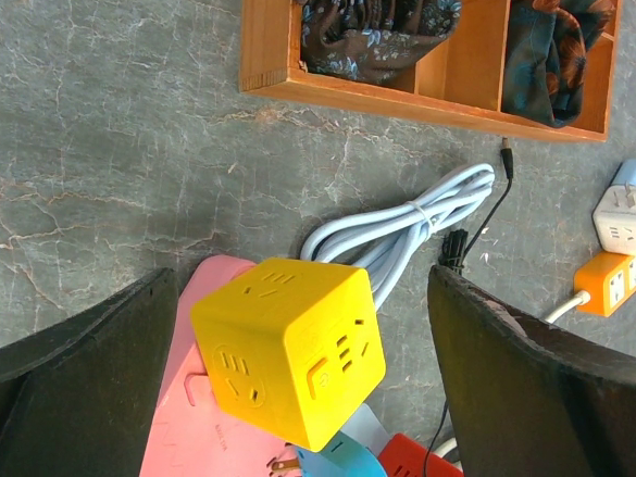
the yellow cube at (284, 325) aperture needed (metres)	0.079
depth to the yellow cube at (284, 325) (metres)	0.176
